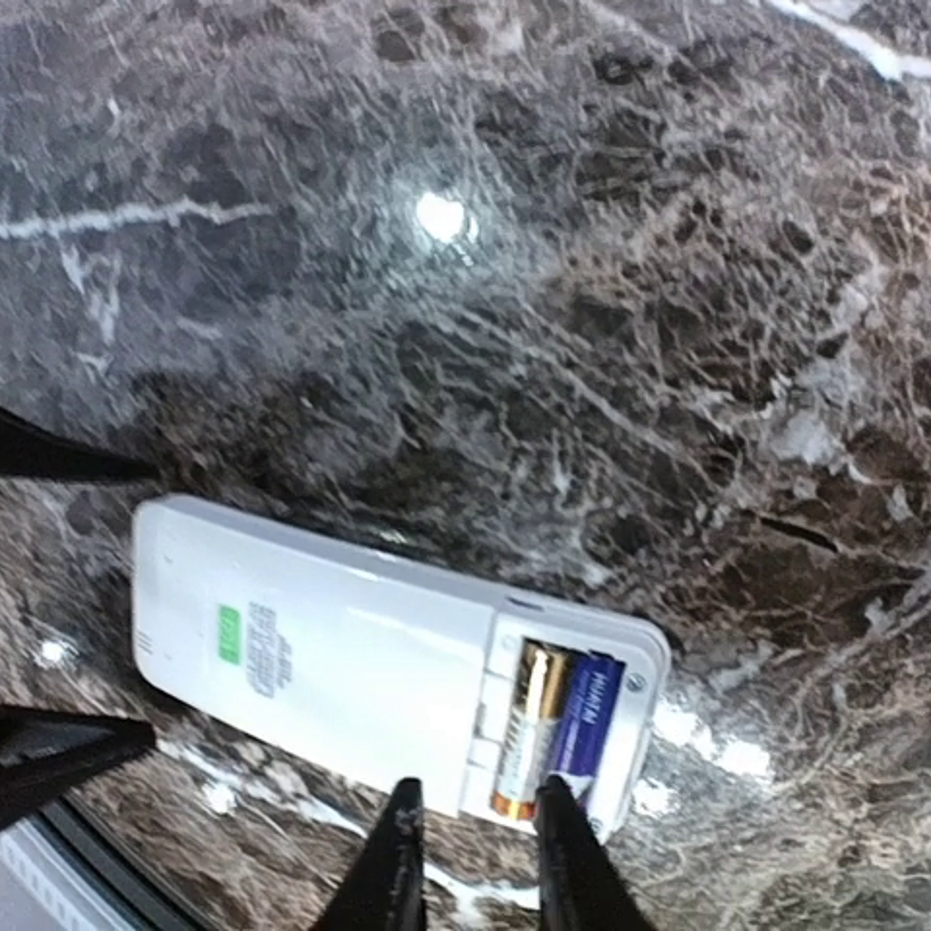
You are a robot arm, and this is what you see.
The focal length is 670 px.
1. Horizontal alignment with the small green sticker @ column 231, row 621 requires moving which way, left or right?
left
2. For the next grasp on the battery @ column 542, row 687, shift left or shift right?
right
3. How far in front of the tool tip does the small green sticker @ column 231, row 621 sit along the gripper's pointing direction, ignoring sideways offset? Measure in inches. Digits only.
2.3
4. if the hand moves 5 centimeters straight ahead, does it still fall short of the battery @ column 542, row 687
no
